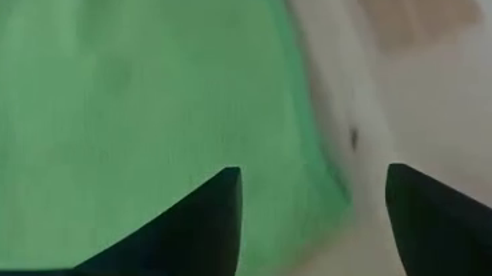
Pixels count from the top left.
Going 40 millimeters along the direction the fingers point: short of the green towel seen at (91,78) still?
a. No b. Yes
b
How far do I shift left or right to line up with the green towel seen at (91,78)?
a. right 91 millimeters b. left 91 millimeters
b
